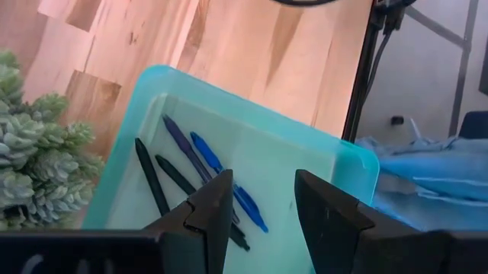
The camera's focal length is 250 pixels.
Sideways, where's the plant compared to the fingertips? Tell me briefly. Something like 12.2cm to the left.
Sideways, where's the slim black pen seen at (x=142, y=154) compared to the fingertips? Tell me briefly. Something like 11.5cm to the left.
Along the approach direction, how far must the gripper still advance to reach the slim black pen seen at (x=142, y=154)? Answer in a sentence. The slim black pen seen at (x=142, y=154) is 13.3cm ahead.
